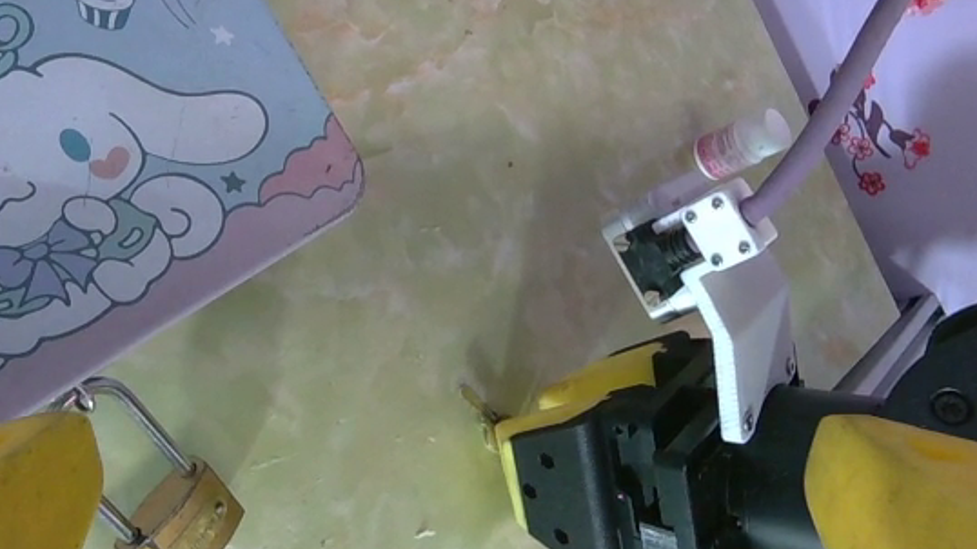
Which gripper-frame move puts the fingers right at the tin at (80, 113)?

About 8.6 centimeters to the left, 0.7 centimeters up and 8.0 centimeters forward.

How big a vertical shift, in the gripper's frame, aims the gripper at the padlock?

Nudge it 10.7 centimeters down.

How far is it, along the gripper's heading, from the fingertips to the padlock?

Looks like 5.5 centimeters.

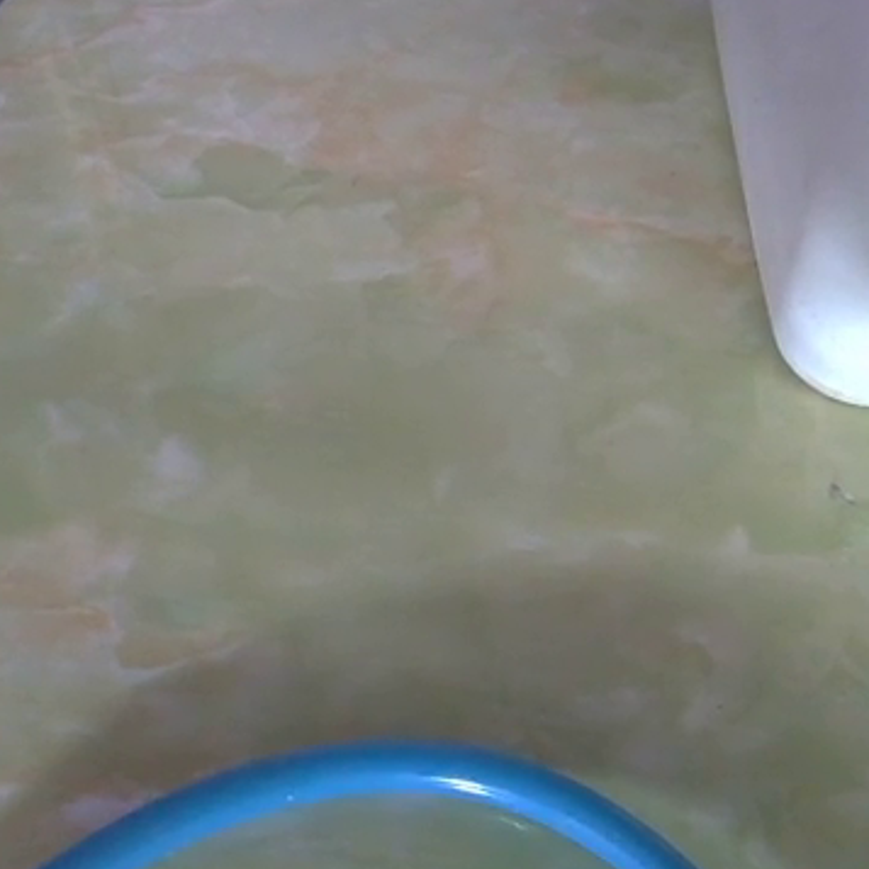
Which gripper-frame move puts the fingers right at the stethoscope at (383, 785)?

About 0.9 centimeters to the left, 5.7 centimeters down and 3.4 centimeters forward.

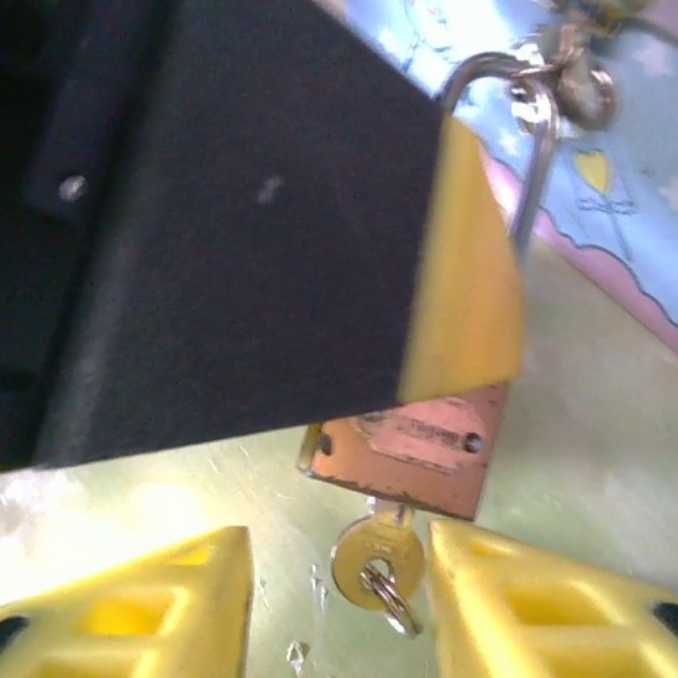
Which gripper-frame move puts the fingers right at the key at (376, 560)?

About 0.6 centimeters to the right, 0.4 centimeters down and 0.2 centimeters forward.

